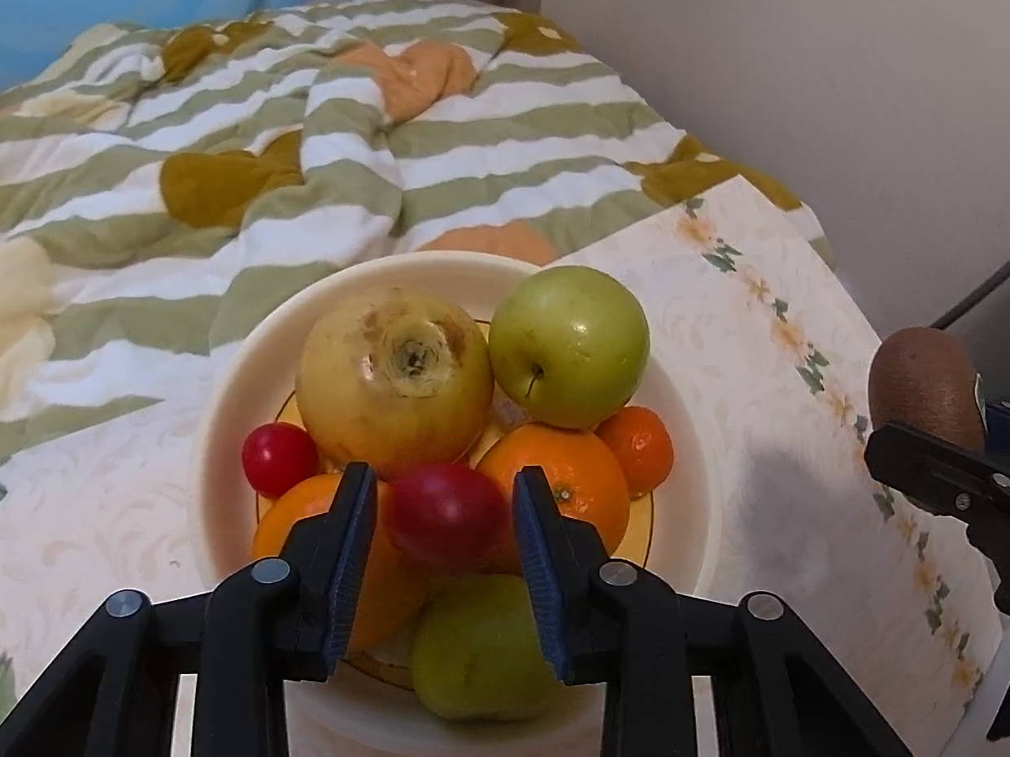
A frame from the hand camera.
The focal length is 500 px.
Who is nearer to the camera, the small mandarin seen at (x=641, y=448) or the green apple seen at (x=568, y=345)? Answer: the green apple
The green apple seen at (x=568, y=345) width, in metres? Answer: roughly 0.053 m
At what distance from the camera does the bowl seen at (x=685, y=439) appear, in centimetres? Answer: roughly 19.1 cm
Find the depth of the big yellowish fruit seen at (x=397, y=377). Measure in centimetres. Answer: roughly 15.5 cm
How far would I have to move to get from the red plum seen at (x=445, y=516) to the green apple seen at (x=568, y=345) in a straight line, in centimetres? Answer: roughly 6.4 cm
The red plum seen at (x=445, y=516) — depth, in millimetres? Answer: roughly 118 mm
